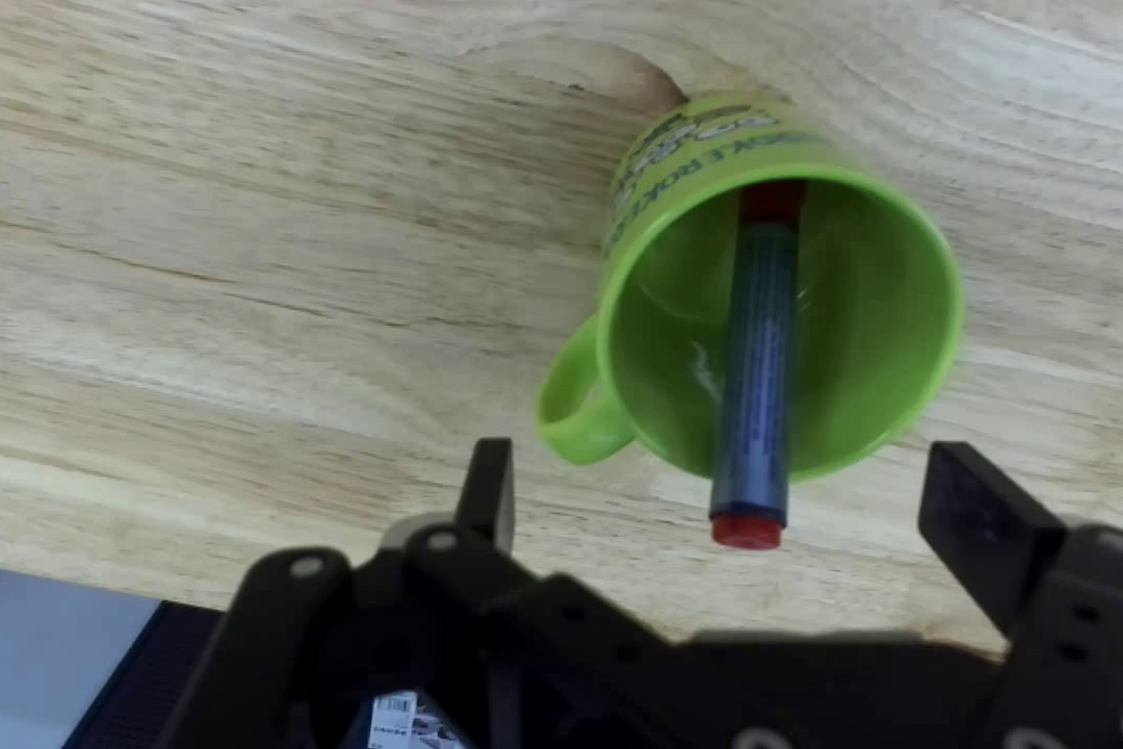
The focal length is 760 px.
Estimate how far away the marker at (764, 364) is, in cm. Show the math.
Real size ~ 1.6 cm
Edge pixels: (727, 362), (790, 366)
Size in the image = sqrt((790 - 727)**2 + (366 - 362)**2) = 63 px
Depth = focal length * real size / size in the image = 760 * 1.6 / 63 = 19.3 cm
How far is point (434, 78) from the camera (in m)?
0.247
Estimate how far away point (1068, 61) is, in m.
0.237
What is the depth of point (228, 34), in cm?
24.3
